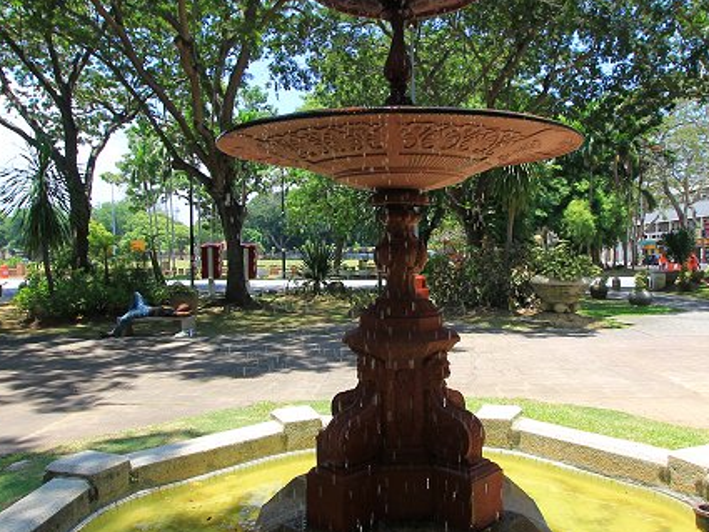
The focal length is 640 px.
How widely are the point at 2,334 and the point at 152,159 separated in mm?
23420

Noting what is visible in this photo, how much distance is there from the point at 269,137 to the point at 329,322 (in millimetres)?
13748

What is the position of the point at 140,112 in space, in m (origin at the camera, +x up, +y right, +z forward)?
(5.15, -7.10, 22.39)

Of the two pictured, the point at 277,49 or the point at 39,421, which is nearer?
the point at 39,421

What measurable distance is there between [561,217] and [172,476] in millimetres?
37323

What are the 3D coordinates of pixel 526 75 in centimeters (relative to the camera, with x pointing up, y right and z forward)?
(658, 600, 2205)

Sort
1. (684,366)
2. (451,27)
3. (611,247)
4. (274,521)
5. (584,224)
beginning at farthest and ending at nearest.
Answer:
(611,247) → (584,224) → (451,27) → (684,366) → (274,521)

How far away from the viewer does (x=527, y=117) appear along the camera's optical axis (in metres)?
2.76

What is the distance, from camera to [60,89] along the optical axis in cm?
2002

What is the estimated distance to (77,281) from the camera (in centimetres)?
1724

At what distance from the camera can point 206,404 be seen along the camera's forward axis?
7.34 metres

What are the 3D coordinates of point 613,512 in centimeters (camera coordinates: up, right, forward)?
(-160, 168, 401)

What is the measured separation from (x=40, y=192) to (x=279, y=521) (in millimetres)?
17624

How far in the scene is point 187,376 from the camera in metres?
9.26

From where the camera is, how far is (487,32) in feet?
63.0

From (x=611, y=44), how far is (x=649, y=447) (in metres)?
19.8

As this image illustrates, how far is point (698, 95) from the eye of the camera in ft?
89.2

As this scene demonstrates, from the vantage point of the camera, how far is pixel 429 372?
11.3ft

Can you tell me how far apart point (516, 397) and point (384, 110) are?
18.0 feet

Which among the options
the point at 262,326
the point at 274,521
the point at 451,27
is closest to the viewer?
the point at 274,521

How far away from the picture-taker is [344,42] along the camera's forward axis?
65.2 feet

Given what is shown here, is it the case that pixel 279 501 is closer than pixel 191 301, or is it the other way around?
pixel 279 501

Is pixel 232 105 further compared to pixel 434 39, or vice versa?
pixel 434 39
